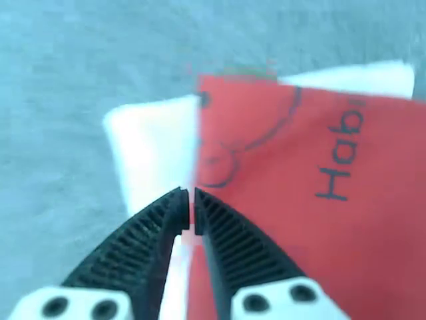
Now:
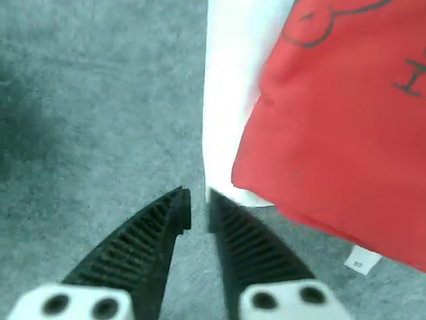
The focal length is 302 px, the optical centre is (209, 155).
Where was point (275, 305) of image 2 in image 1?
on the gripper
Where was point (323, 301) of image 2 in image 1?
on the gripper
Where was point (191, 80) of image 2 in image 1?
hidden
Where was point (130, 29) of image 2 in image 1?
[54, 205]
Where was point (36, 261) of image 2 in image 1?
out of view
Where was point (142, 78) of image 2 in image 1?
[74, 248]
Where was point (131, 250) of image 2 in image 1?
on the gripper
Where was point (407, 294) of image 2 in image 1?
out of view
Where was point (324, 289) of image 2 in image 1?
on the gripper
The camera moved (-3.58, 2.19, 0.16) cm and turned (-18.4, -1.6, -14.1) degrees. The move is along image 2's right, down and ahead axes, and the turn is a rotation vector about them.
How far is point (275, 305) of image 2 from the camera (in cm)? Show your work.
In image 1: it moves with the camera, so can't triangulate
Depth ≈ 7.4 cm
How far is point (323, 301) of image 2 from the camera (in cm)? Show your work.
In image 1: it moves with the camera, so can't triangulate
Depth ≈ 7.5 cm
